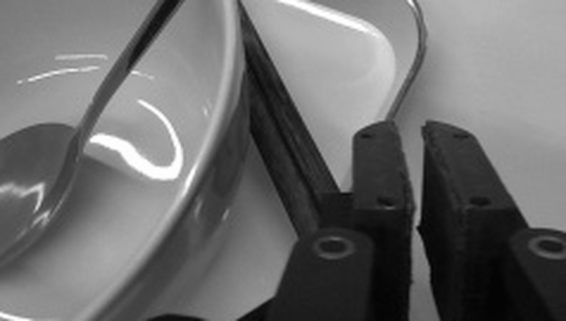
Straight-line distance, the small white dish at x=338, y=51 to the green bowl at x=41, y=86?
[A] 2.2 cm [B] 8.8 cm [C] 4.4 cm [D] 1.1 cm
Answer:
[B] 8.8 cm
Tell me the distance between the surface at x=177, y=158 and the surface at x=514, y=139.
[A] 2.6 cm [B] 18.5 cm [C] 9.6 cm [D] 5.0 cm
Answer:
[C] 9.6 cm
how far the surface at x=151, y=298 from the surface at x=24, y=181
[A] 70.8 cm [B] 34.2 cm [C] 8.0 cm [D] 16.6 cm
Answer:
[C] 8.0 cm
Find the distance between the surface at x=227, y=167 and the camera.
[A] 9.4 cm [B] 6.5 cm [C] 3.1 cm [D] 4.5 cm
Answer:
[A] 9.4 cm
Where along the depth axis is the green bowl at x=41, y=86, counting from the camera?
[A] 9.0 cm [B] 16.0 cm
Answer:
[B] 16.0 cm
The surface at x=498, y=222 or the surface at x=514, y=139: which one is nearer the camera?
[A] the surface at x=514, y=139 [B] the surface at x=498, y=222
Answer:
[B] the surface at x=498, y=222
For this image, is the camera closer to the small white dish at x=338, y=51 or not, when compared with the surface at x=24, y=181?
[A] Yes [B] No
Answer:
[B] No
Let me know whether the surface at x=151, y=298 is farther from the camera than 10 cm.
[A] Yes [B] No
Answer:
[B] No
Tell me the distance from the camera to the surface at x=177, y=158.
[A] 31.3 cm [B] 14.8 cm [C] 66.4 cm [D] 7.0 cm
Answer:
[B] 14.8 cm
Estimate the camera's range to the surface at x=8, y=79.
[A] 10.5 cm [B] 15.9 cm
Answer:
[B] 15.9 cm
